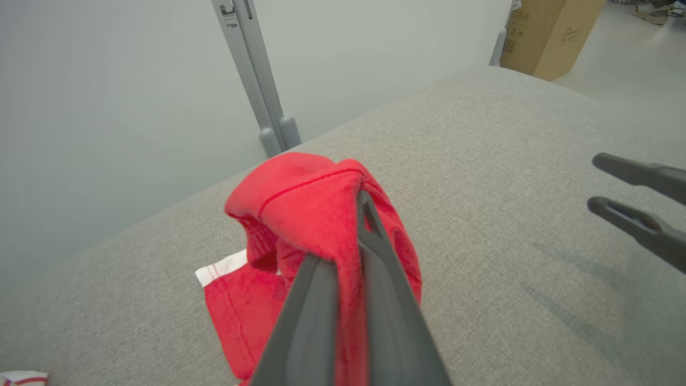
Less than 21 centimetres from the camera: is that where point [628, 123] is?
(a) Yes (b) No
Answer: b
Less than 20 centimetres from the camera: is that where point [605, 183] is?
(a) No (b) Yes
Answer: a
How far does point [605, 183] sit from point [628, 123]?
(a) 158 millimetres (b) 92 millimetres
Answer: a
